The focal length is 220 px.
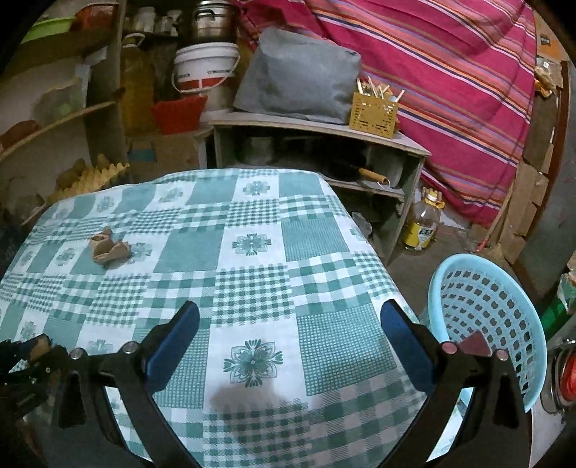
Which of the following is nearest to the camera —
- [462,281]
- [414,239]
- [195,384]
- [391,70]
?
[195,384]

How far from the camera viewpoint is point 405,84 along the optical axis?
72.2cm

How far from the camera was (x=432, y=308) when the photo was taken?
0.583 feet

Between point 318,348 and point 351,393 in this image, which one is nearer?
point 351,393

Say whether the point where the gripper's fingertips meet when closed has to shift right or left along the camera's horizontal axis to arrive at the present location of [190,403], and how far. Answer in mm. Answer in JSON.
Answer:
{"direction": "left", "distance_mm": 76}

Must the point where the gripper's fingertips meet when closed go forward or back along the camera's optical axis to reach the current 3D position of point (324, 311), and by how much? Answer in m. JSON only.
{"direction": "forward", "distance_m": 0.072}

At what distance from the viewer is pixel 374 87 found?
59.3cm

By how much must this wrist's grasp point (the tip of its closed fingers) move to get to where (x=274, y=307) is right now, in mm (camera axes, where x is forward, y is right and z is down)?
(74, -14, 31)

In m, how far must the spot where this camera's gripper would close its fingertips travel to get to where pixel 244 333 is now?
0.08

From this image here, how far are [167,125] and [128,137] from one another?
0.17 meters

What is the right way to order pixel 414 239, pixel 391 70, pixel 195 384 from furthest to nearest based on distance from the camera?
1. pixel 414 239
2. pixel 391 70
3. pixel 195 384

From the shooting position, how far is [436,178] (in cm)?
100.1

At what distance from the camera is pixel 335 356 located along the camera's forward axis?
0.539 ft

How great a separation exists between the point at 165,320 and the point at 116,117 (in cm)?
78.9

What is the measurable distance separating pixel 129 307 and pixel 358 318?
23.5 centimetres

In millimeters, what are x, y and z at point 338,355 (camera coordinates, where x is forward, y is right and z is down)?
(165, 42, 100)

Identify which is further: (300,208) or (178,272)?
(300,208)

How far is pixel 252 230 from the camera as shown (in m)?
0.30

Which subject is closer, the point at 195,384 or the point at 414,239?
the point at 195,384

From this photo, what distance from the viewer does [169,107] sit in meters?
0.59

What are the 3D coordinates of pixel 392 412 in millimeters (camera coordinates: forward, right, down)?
(119, 81, 138)

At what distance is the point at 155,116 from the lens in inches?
24.13

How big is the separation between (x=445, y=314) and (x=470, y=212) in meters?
1.22

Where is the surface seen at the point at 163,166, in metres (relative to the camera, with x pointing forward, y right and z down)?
(0.651, -0.431, -0.240)

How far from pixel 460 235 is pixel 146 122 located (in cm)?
193.4

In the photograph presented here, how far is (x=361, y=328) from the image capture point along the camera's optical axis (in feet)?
0.61

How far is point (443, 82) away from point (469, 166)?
491mm
